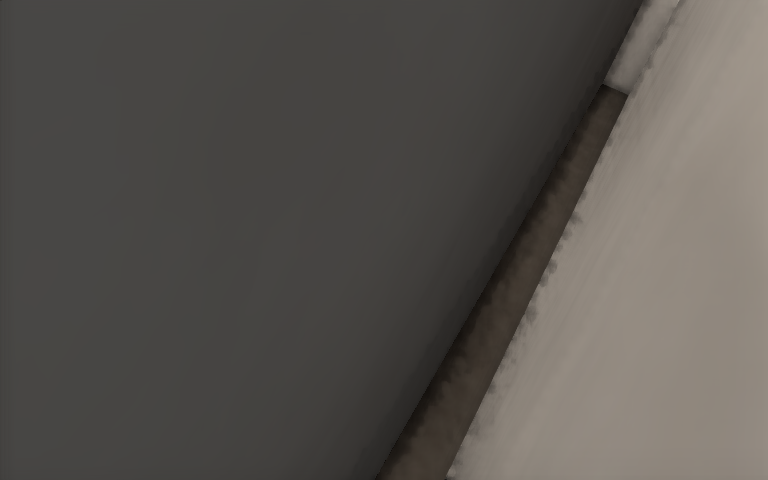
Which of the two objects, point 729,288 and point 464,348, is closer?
point 729,288

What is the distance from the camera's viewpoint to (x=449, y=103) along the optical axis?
302 mm

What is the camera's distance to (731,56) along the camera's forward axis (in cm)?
33.7

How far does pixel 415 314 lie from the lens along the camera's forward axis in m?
0.562

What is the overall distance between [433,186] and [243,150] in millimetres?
226

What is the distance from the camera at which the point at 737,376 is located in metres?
0.121

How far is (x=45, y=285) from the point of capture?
0.340 feet

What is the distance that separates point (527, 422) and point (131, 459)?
277 mm

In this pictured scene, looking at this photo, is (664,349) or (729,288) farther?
(664,349)

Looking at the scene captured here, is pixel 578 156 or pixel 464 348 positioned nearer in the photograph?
pixel 464 348

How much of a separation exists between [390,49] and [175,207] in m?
0.092

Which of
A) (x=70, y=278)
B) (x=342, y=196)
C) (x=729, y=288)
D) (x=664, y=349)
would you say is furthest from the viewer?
(x=342, y=196)

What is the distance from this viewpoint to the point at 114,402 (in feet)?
0.468

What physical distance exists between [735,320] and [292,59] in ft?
0.332

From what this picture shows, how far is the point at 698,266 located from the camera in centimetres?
18.8

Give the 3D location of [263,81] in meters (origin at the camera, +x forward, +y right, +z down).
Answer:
(0.136, -0.023, -0.030)

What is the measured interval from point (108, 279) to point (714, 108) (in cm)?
27.4

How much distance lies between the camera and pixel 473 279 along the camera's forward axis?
1.039m

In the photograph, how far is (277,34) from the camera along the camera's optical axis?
13.2 cm

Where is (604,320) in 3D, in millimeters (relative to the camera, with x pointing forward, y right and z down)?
(307, 96, 35)

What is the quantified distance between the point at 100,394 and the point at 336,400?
275mm

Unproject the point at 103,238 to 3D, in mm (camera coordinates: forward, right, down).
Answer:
(112, -44, 0)

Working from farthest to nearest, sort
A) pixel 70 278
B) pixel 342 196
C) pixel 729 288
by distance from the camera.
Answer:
pixel 342 196, pixel 729 288, pixel 70 278
